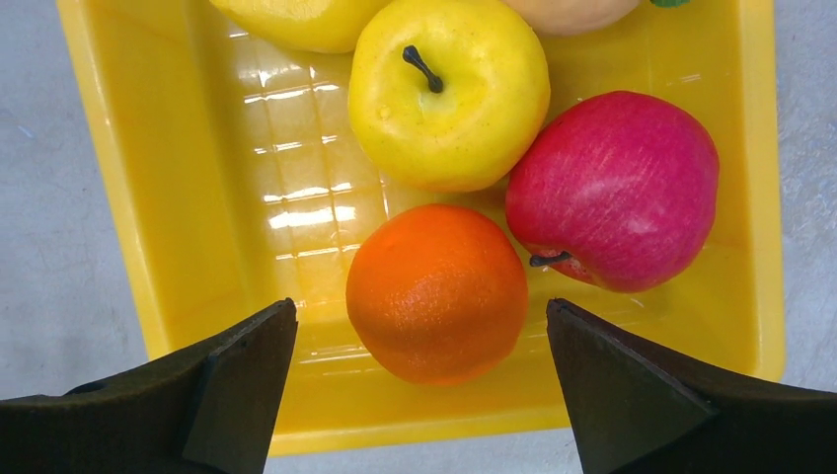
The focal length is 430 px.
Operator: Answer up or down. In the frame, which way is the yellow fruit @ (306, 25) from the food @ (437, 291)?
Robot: up
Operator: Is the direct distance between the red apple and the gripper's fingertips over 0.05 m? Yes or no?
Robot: yes
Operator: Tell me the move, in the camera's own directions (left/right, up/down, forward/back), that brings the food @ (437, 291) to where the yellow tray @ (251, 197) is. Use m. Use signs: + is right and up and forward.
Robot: (-0.096, 0.042, 0.069)
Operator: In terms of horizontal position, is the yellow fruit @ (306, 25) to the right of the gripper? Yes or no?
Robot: no
